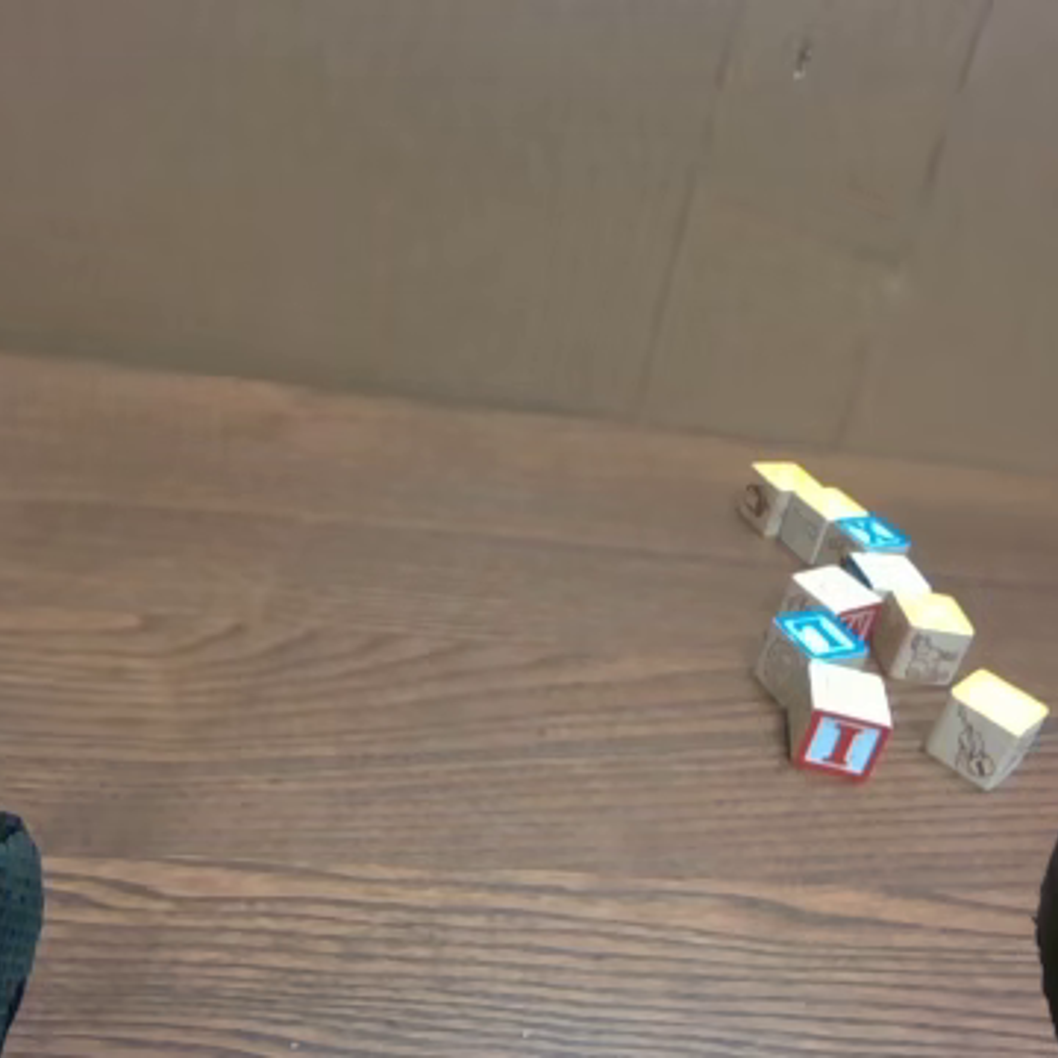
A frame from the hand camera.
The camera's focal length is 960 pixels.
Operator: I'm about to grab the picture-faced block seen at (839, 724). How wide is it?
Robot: 1.4 inches
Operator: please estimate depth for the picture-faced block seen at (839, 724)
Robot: 14.0 inches
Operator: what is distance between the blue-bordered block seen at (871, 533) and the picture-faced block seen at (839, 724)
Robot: 6.2 inches
